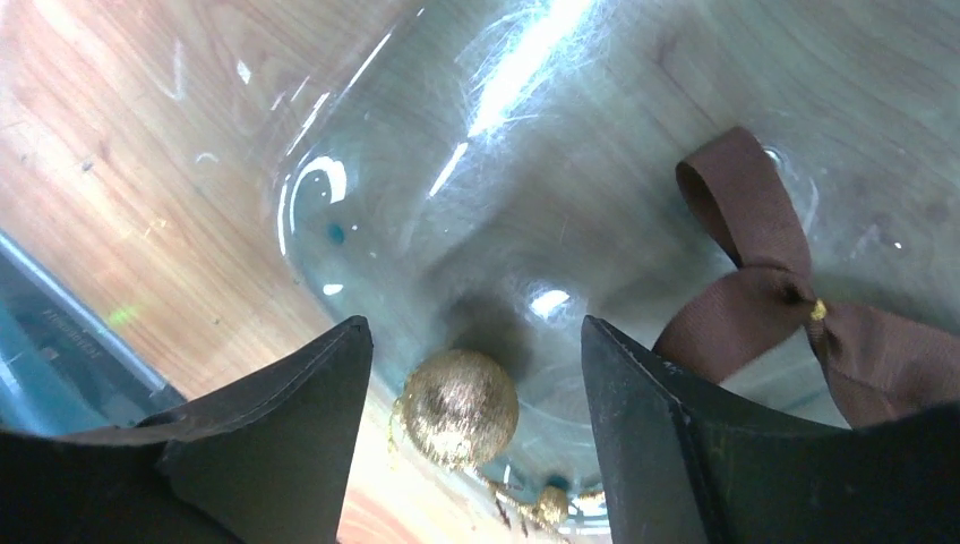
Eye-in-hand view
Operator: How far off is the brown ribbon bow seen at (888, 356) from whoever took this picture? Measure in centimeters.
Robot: Approx. 12.0 cm
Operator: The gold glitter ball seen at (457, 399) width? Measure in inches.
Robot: Approx. 1.5 in
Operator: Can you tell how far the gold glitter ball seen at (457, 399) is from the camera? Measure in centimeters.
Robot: Approx. 15.0 cm
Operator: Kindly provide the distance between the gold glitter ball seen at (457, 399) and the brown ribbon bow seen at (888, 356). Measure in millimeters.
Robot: Approx. 114 mm
